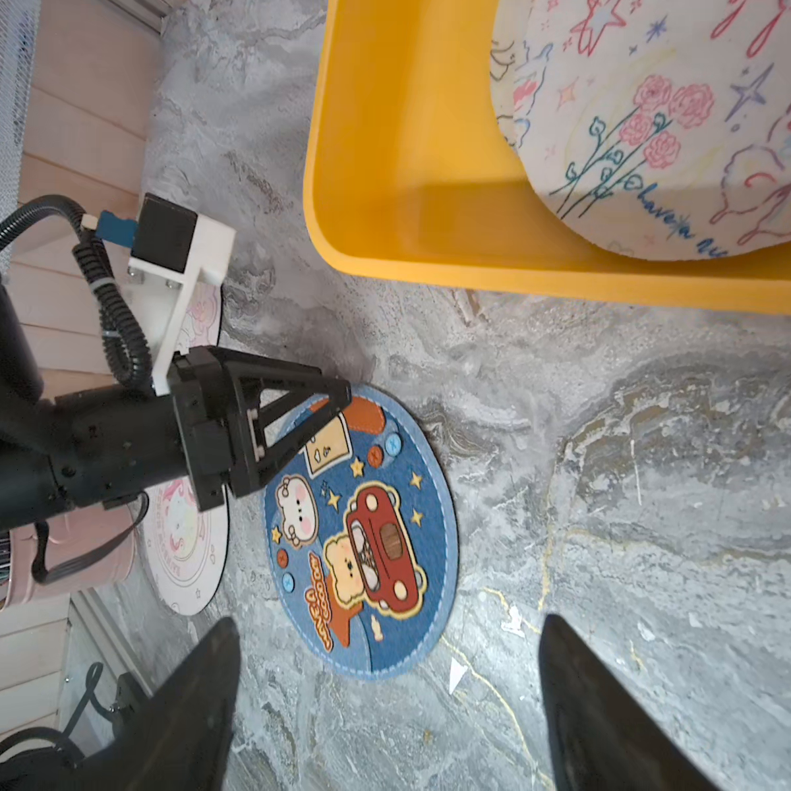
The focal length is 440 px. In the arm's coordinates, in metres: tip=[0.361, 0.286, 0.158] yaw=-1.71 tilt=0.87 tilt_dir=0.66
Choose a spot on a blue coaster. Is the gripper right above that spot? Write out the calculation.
Blue coaster: pixel (358, 503)
Going straight down, the gripper lands at: (599, 535)
Error right in the image ≈ -0.154 m
Error up in the image ≈ -0.001 m
Image right, in the arm's axes = (cos(yaw), sin(yaw)) = (cos(-1.71), sin(-1.71)) = (-0.139, -0.990)
Image up, in the arm's axes = (-sin(yaw), cos(yaw)) = (0.990, -0.139)
Move = error right · image right + error up · image up = -0.154 · (-0.139, -0.990) + (-0.001) · (0.990, -0.139) = (0.020, 0.153) m
Target = tip + move = (0.361, 0.286) + (0.020, 0.153) = (0.381, 0.439) m
Distance to move = √(0.020² + 0.153²) = 0.154 m
Lined up (within 0.02 m)? 0.154 ≥ 0.02, so no
